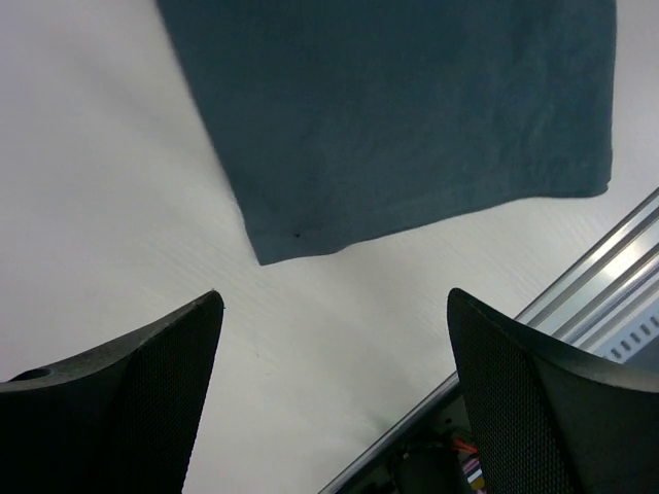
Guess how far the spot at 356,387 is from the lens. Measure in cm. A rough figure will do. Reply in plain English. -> Relative to the camera, the spot at 356,387 sits at a depth of 35 centimeters.
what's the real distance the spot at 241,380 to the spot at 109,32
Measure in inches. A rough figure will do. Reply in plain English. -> The distance of the spot at 241,380 from the spot at 109,32 is about 10 inches.
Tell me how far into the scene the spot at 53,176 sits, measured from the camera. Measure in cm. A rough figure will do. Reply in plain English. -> Along the camera's viewing axis, the spot at 53,176 is 25 centimeters out.
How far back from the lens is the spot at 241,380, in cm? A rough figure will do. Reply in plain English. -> The z-distance from the camera to the spot at 241,380 is 33 centimeters.
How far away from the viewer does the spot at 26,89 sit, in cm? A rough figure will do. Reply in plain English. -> The camera sees the spot at 26,89 at a depth of 23 centimeters.
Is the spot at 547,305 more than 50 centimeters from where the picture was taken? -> No.
